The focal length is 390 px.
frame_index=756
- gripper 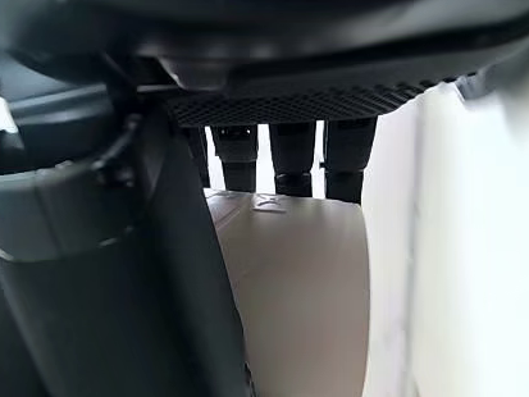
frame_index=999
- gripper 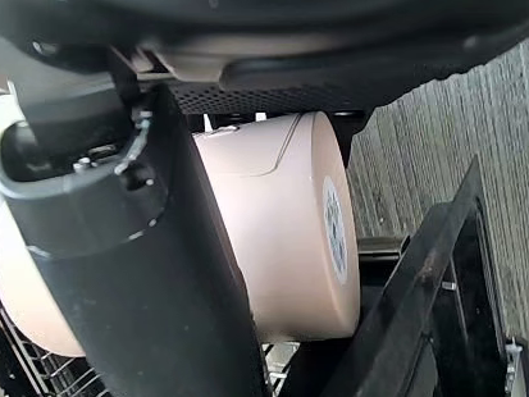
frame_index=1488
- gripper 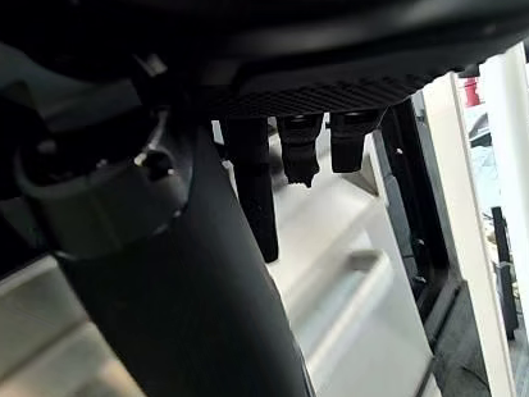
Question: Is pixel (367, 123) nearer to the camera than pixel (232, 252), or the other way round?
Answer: pixel (232, 252)

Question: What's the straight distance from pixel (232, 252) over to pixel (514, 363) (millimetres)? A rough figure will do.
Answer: 991 mm

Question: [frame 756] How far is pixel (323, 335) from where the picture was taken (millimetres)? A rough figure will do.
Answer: 104 mm

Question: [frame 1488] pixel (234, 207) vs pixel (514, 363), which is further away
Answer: pixel (514, 363)

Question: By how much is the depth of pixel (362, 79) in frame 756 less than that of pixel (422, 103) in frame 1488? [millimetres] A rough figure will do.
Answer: 350 mm

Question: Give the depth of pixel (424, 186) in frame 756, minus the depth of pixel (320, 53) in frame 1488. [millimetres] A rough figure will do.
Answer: 510 mm

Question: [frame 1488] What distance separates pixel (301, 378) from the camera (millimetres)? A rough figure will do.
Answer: 81 mm

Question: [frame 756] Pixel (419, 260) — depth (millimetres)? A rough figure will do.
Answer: 605 mm

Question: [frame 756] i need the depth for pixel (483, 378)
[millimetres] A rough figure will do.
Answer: 344 mm

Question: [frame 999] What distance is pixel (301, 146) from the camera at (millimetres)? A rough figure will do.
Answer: 97 mm

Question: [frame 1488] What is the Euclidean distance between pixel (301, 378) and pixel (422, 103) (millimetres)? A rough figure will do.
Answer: 390 mm

